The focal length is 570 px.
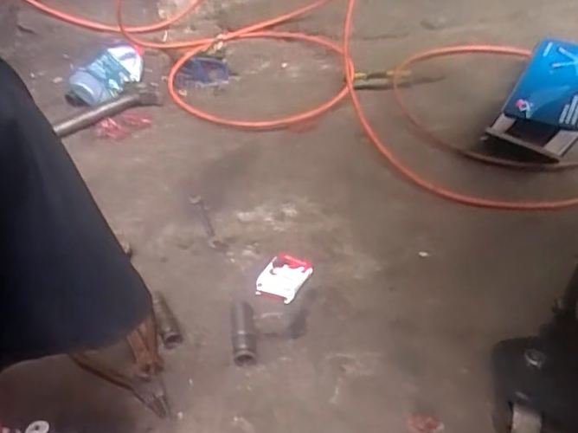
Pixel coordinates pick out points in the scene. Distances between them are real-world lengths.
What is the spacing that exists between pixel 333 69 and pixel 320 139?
277 mm

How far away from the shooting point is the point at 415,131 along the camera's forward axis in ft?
3.071

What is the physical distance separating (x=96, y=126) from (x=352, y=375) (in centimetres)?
69.2

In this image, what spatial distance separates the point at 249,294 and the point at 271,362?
0.352 ft

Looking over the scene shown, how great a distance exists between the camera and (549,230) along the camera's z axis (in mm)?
804

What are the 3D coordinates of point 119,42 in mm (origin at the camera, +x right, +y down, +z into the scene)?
(-364, -374, 1233)

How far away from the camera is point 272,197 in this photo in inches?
34.35

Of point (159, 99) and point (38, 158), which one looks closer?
point (38, 158)

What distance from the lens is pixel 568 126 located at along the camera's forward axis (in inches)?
34.50

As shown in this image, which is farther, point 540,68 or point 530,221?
point 540,68

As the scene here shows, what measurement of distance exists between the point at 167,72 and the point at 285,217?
557 millimetres

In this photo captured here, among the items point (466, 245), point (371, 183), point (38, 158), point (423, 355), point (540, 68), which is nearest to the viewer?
point (38, 158)

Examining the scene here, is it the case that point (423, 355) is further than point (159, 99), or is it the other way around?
point (159, 99)

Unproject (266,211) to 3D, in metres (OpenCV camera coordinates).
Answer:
(-0.034, -0.007, 0.851)

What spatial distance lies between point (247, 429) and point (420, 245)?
342 mm

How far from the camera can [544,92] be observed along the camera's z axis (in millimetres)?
995

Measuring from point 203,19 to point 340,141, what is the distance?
0.644 meters

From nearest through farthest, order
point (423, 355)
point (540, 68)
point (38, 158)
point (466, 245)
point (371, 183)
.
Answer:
1. point (38, 158)
2. point (423, 355)
3. point (466, 245)
4. point (371, 183)
5. point (540, 68)

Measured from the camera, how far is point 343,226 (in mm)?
826

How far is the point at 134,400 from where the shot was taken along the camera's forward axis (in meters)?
0.601

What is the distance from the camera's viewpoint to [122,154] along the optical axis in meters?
1.022

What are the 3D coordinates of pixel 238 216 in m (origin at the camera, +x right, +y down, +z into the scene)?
(-0.075, -0.001, 0.843)

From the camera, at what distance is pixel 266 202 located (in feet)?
2.836
